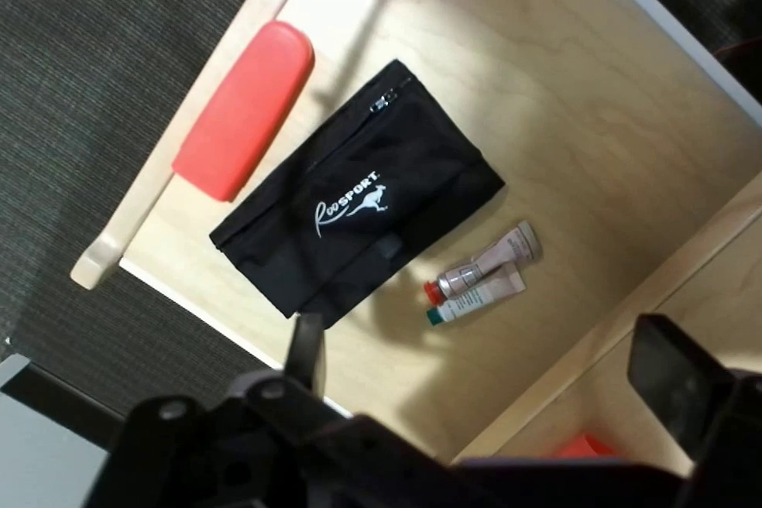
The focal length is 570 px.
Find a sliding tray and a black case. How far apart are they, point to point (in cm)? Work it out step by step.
Sliding tray: pixel (596, 170), depth ≈ 35.6 cm
Black case: pixel (372, 225), depth ≈ 37.1 cm
Difference in the image plane ≈ 14.4 cm
Depth difference = 37.1 − 35.6 = 1.5 cm
Distance = √(difference in the image plane² + depth difference²) = √(14.4² + 1.5²) = 14.5 cm
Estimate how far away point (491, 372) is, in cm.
42.1
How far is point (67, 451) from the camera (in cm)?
119.9
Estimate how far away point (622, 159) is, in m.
0.352
